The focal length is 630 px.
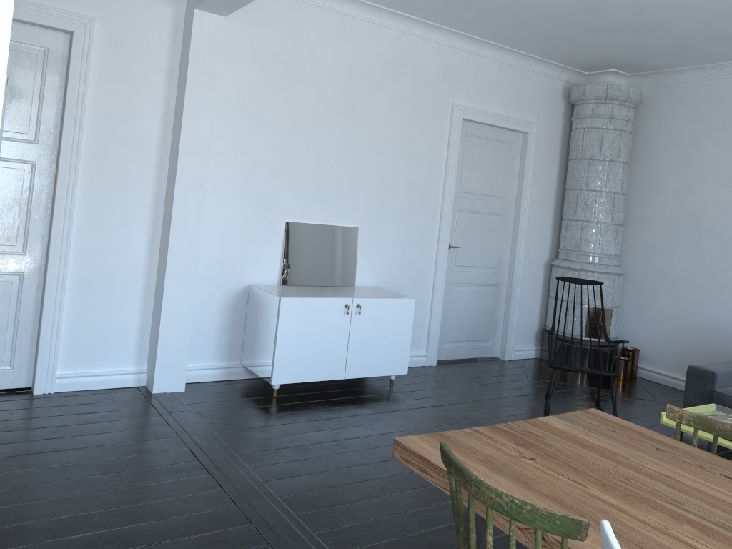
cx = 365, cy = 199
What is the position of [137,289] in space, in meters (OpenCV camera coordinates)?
(-1.60, 0.63, 4.40)

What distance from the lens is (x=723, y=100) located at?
5.93 m

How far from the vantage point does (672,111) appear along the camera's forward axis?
6.34 m

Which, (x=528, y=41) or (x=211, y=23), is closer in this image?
(x=211, y=23)

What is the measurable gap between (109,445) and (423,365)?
123 inches

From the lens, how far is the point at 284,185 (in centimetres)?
498

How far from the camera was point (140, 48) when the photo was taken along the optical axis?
4.32 m

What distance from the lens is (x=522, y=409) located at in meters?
4.83

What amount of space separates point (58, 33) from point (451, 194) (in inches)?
138

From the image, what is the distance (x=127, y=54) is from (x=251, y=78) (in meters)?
0.90

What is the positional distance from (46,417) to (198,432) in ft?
2.91

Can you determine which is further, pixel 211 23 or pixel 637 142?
pixel 637 142

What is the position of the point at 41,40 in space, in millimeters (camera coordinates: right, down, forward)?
(-2076, -1019, 4032)

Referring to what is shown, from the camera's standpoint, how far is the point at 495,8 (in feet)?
16.4

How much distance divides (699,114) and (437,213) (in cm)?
275

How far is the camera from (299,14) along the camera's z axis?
16.3 feet

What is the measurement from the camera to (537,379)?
5798 mm

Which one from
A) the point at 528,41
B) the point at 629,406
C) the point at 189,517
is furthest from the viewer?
the point at 528,41

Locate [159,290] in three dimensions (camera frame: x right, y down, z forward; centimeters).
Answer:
(-144, 63, 439)

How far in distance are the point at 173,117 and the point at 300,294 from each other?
5.01m

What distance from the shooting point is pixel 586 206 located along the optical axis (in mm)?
6359

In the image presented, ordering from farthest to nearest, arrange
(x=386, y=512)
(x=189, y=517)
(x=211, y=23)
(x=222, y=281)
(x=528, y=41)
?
(x=528, y=41)
(x=222, y=281)
(x=211, y=23)
(x=386, y=512)
(x=189, y=517)

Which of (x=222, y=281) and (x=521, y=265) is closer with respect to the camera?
(x=222, y=281)
